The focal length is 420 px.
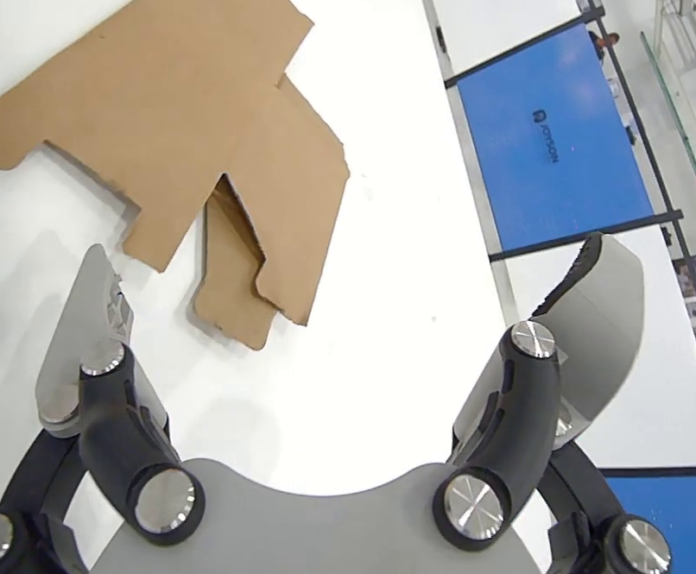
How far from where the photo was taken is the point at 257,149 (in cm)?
23.5

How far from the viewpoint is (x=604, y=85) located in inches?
102.46

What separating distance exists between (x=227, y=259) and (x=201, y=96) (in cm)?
8.9

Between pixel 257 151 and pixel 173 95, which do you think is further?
pixel 257 151

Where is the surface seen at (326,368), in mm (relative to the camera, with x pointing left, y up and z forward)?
(17, -48, 255)

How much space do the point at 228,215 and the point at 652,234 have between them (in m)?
3.019

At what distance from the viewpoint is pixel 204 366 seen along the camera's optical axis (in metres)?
0.186

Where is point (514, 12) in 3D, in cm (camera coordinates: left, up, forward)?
(-121.5, 201.5, 282.6)

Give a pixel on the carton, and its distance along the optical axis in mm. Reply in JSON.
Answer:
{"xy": [171, 122], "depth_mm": 189}

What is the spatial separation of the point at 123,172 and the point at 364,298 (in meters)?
0.180

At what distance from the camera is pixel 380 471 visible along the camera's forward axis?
0.281 m

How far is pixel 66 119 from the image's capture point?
14.9cm

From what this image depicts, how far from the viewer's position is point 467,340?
0.453 metres

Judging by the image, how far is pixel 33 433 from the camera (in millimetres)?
132

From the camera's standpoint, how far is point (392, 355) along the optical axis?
0.321 metres

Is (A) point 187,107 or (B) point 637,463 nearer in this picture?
(A) point 187,107

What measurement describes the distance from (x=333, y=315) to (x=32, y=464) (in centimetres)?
19.3

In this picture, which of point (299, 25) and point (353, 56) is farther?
point (353, 56)
